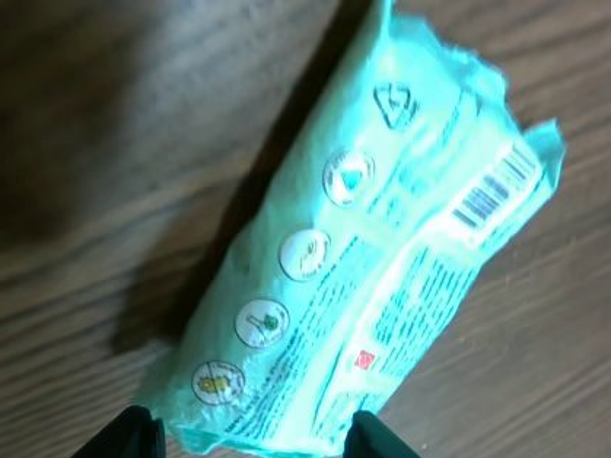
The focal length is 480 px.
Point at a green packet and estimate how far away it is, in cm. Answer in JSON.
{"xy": [413, 181], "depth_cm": 11.4}
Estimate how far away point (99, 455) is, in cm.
7.1
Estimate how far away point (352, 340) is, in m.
0.126
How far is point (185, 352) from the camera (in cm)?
12.5
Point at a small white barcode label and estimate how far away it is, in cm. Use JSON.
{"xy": [506, 181], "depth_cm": 12.3}
